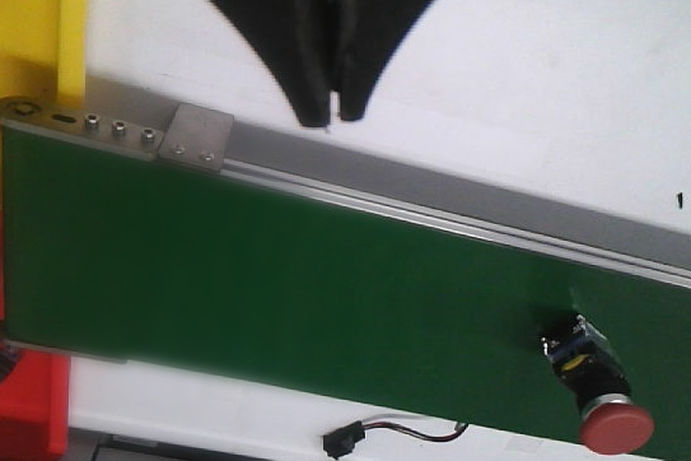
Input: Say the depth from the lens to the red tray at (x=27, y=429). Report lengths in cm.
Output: 53.3
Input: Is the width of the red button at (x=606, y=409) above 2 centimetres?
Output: Yes
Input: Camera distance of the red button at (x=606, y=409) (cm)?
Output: 33.7
